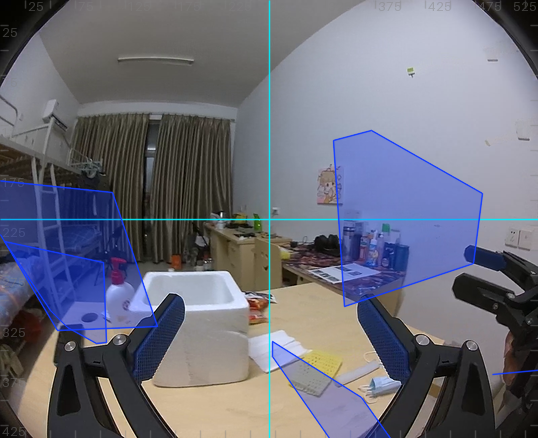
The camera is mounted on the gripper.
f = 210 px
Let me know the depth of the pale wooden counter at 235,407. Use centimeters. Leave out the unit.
23.4
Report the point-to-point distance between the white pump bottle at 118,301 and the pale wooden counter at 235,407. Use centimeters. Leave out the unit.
28.8
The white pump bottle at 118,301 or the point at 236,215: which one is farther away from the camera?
point at 236,215
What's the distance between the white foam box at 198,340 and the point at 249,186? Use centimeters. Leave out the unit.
294.2
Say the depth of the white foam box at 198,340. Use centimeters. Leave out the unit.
25.7
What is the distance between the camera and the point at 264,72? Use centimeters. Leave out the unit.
244.2
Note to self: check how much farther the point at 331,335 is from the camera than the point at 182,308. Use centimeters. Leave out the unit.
35.5
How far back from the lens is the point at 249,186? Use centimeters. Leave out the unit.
306.1
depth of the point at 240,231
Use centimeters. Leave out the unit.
242.4
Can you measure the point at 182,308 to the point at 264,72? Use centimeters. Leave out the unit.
342.4
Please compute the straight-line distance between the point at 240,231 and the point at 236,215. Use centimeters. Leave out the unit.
77.7
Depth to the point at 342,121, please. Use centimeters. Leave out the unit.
140.3
